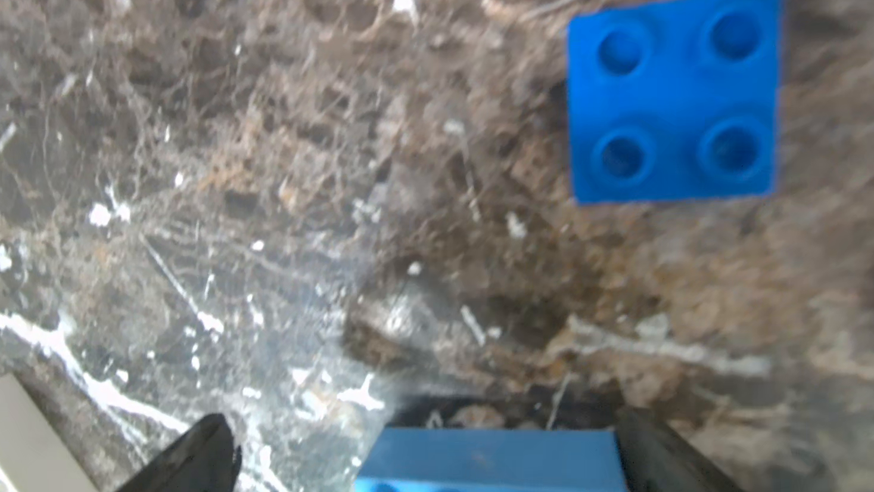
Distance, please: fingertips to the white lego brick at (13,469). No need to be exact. roughly 0.18 m
